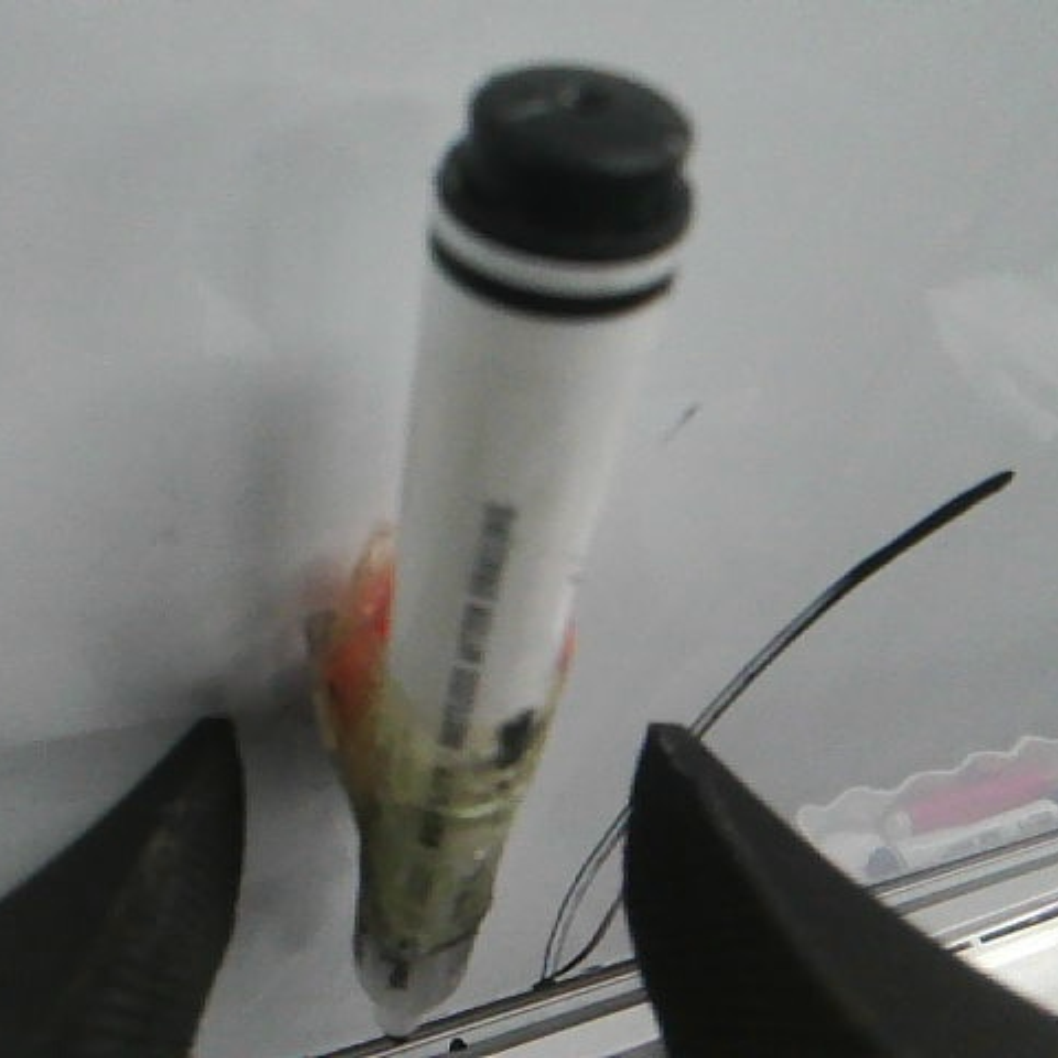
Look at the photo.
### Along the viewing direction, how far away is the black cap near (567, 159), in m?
0.062 m

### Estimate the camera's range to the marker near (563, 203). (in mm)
62 mm

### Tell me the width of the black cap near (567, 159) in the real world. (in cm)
1.4 cm

